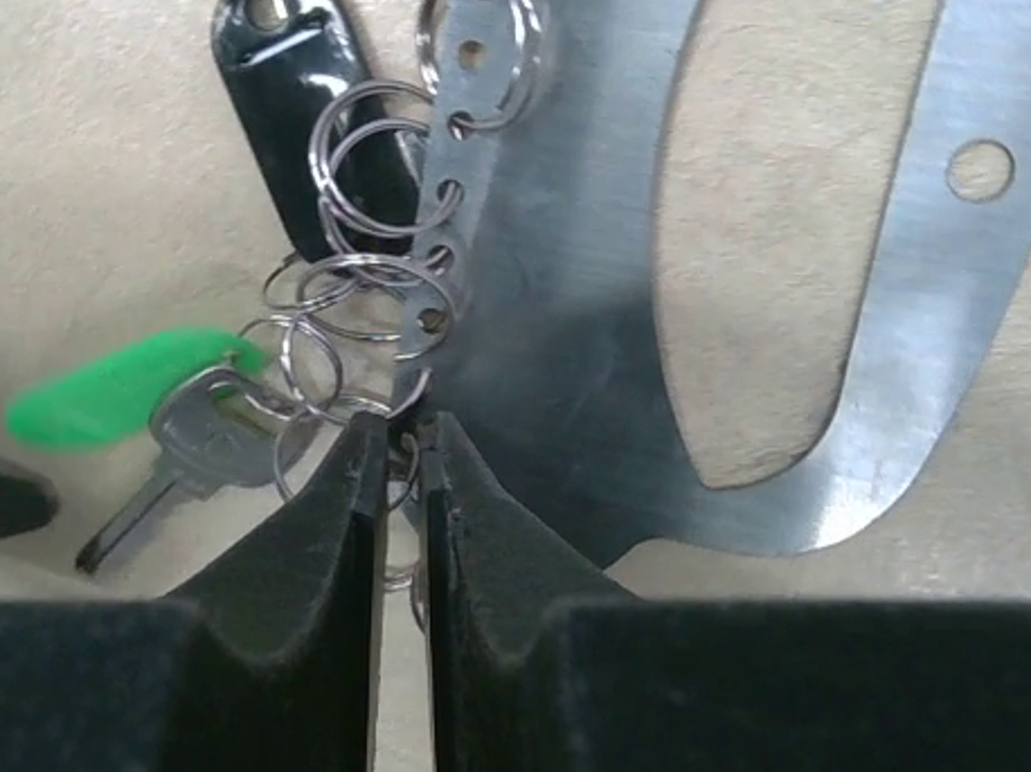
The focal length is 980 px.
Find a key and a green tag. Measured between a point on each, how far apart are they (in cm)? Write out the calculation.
Key: pixel (217, 444), depth: about 16.9 cm
Green tag: pixel (79, 410), depth: about 17.3 cm
Gap across the image: about 2.6 cm
Depth gap = 17.3 - 16.9 = 0.4 cm
Total distance = sqrt(gap across the image^2 + depth gap^2) = sqrt(2.6^2 + 0.4^2) = 2.6 cm
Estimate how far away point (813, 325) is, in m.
0.139
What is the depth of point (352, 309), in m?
0.157
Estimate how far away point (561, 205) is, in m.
0.144
